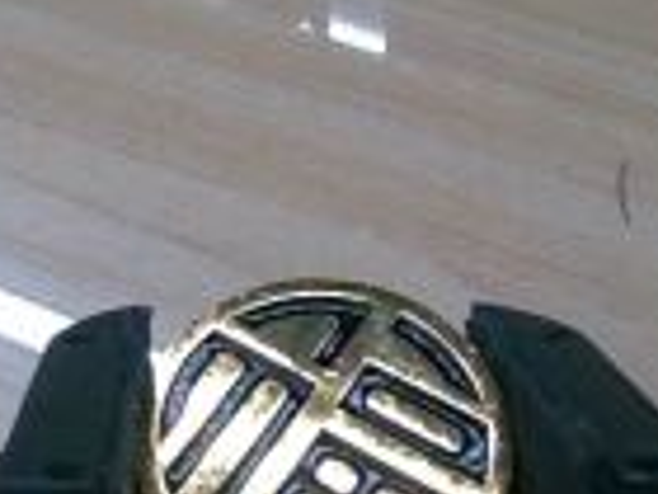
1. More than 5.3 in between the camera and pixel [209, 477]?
Nope.
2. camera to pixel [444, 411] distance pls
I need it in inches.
3.3 in.
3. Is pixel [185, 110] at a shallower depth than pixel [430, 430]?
Nope.
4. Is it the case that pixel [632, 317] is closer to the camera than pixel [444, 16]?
Yep.
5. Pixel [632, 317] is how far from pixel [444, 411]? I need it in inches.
2.2 in.
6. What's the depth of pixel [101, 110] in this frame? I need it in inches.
5.9 in.
